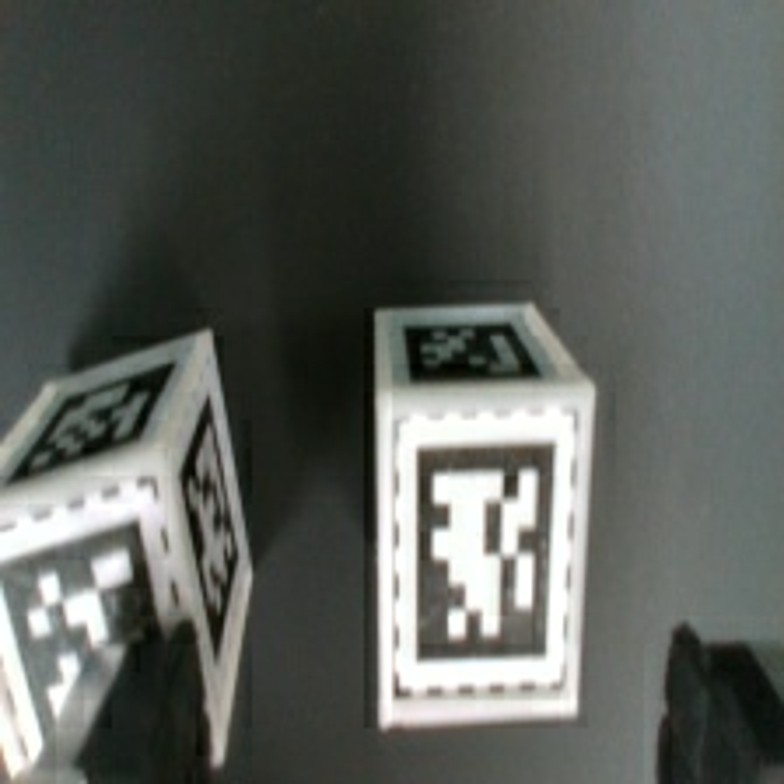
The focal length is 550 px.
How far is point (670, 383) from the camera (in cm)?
11.1
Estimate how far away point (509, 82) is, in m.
0.100
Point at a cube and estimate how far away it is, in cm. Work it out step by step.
Position in the image: (484, 421)
Edges: (379, 516), (586, 516)
Span in pixels = 586 - 379 = 207 px
True span ~ 3.0 cm
Distance = focal length * true span / span in pixels = 550 * 3.0 / 207 = 8.0 cm
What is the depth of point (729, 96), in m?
0.102
